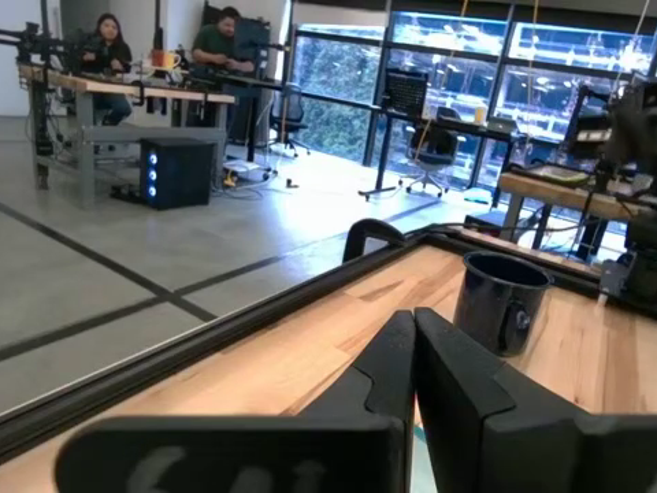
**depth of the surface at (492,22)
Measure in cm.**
Around 432.0 cm.

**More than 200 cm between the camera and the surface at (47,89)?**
Yep.

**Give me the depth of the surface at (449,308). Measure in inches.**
Around 22.7 in.

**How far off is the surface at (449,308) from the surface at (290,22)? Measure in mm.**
Around 5276 mm.

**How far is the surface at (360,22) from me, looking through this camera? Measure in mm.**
Around 4974 mm.

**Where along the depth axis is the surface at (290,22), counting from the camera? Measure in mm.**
Around 5112 mm.

